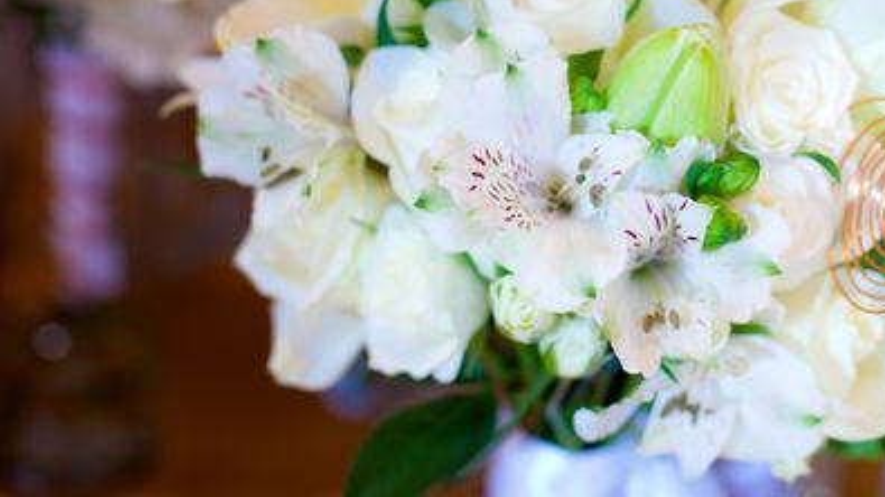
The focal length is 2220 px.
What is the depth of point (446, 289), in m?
0.649
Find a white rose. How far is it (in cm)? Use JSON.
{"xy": [417, 303], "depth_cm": 64.7}
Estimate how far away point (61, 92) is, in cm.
99.8
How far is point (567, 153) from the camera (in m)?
0.619
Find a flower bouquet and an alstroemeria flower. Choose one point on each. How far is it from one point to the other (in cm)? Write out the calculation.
Flower bouquet: at (623, 142), depth ≈ 61.1 cm
Alstroemeria flower: at (724, 410), depth ≈ 65.4 cm
Gap in the image plane ≈ 8.6 cm
Depth gap = 65.4 − 61.1 = 4.3 cm
Straight-line distance = √(gap in the image plane² + depth gap²) = √(8.6² + 4.3²) = 9.6 cm
